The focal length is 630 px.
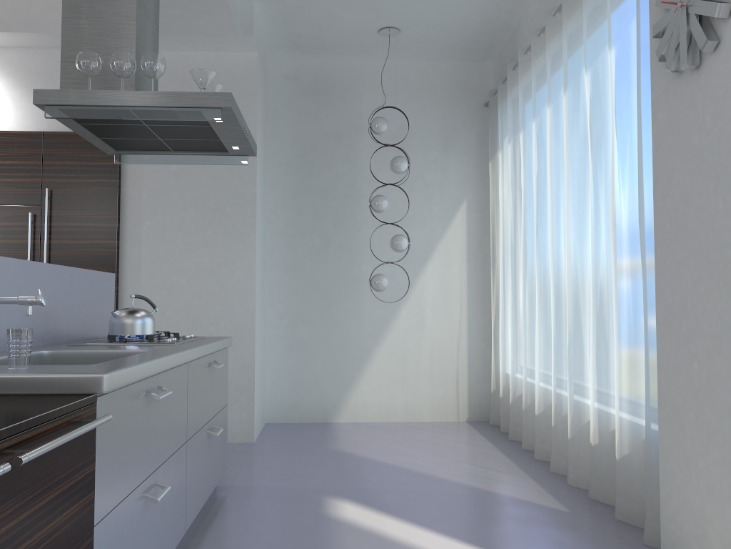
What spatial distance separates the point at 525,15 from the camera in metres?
5.21

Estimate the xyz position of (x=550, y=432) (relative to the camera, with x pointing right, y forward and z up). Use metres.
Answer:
(1.29, 4.41, -1.10)

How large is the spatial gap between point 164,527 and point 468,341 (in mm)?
4062

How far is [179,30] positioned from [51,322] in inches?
109

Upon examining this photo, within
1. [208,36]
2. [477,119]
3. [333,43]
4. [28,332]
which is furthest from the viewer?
[477,119]

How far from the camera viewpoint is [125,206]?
16.9 ft

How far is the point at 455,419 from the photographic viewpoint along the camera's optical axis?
19.9 feet

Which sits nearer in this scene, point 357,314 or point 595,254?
point 595,254

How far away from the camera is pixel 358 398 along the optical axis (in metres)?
6.02

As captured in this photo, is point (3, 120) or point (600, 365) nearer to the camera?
point (600, 365)

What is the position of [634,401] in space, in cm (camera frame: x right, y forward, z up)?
(134, 315, -63)

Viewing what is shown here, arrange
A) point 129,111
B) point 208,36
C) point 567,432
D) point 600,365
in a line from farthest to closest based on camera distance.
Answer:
point 208,36 → point 567,432 → point 600,365 → point 129,111

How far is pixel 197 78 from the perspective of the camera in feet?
10.4

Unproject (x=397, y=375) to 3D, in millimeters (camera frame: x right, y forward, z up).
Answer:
(304, 6049, -965)

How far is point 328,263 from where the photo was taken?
19.9 feet

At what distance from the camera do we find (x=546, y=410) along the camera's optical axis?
4443 mm

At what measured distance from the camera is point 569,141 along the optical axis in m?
3.93

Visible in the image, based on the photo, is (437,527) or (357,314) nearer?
(437,527)

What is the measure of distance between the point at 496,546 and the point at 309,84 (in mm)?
4623

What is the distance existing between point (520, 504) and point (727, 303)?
1765 mm

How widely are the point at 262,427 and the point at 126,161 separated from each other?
9.15ft

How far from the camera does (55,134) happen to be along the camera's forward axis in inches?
200

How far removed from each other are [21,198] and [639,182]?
4.53 metres
